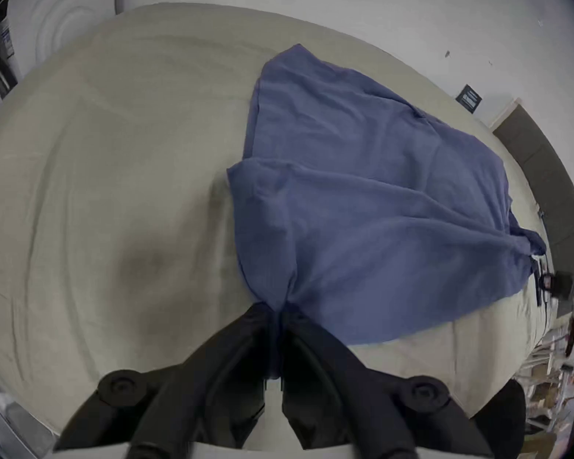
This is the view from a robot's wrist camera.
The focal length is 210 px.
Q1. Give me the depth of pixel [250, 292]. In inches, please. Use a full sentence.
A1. The distance from the camera to pixel [250, 292] is 4.8 in.

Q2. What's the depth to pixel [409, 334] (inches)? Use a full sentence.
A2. The z-distance from the camera to pixel [409, 334] is 6.2 in.

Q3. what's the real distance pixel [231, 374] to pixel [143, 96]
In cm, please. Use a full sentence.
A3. Measured in 3D, the distance from pixel [231, 374] to pixel [143, 96] is 25.3 cm.

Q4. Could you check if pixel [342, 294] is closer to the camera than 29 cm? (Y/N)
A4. Y.

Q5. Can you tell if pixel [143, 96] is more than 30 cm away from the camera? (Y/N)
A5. N.

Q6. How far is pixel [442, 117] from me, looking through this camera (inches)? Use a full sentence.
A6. The distance between the lens and pixel [442, 117] is 14.9 in.

